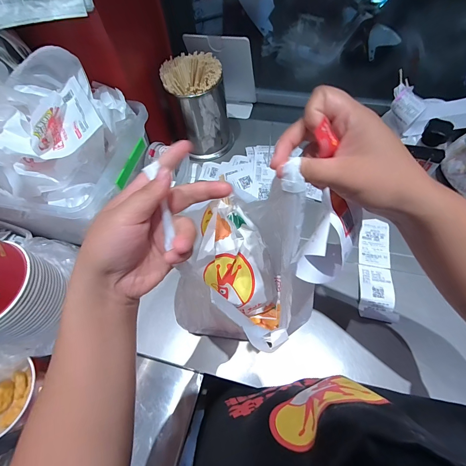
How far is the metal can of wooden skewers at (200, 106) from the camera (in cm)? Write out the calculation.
Edges: (182, 53), (220, 157)
Real size: about 25.4 cm
Size in pixels = sqrt((220 - 182)^2 + (157 - 53)^2) = 111 px
Focal length: about 280 px
Distance from the camera = focal length * real size / size in pixels = 280 * 25.4 / 111 = 64.1 cm
